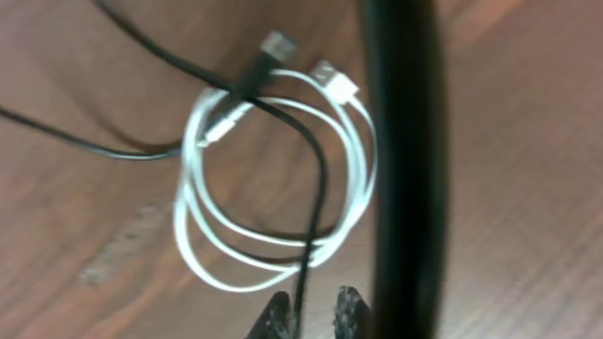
Operator: Determine the distance from the spot at pixel (x=26, y=97) to the spot at pixel (x=547, y=57). Use cm. Tell me briefly.
Robot: 32 cm or so.
Operator: Say the depth of the spot at pixel (x=599, y=54). Use cm. Tell me briefly.
Robot: Looks like 22 cm.
Operator: The spot at pixel (x=443, y=187) closer than the spot at pixel (x=26, y=97)? (Y/N)
Robot: Y
Operator: Camera distance of the spot at pixel (x=547, y=57) in cm? Answer in a sentence.
Robot: The depth is 22 cm.
